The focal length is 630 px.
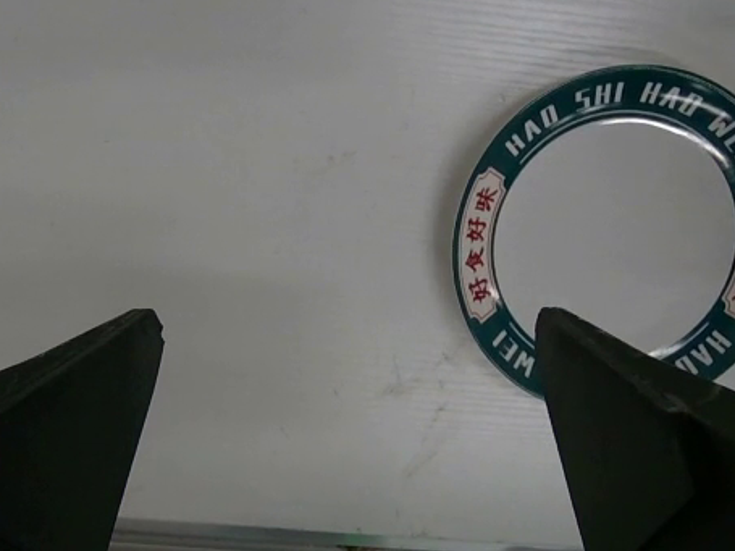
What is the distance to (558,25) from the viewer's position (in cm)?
30.5

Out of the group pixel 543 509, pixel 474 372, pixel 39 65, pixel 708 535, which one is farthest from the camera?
pixel 543 509

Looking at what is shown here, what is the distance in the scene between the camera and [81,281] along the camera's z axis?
319 mm

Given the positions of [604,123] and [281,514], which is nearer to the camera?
[604,123]

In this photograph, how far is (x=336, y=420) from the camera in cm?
34.6

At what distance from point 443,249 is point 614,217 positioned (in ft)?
0.29

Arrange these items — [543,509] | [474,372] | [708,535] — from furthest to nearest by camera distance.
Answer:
[543,509] → [474,372] → [708,535]

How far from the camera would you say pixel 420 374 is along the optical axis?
0.34 m

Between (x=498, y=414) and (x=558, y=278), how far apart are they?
83 mm

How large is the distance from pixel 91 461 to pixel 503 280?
24.5 centimetres

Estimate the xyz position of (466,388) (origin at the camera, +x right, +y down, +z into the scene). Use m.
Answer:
(0.054, 0.061, 0.346)

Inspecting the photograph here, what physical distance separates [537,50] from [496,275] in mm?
114

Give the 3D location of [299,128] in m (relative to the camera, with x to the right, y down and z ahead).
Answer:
(-0.033, -0.072, 0.309)

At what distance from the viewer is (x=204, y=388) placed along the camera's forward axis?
33.7 cm

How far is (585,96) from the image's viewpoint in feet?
0.99

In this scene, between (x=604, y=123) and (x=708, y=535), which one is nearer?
(x=708, y=535)

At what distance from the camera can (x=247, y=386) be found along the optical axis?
1.109 feet

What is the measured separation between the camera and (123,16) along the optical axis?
0.29 meters

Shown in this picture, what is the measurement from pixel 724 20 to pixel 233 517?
1.209 feet

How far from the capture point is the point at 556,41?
30.7 cm

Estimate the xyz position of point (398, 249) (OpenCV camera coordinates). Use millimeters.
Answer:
(16, -13, 326)

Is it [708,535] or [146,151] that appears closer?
[708,535]

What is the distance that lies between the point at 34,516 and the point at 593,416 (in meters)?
0.09
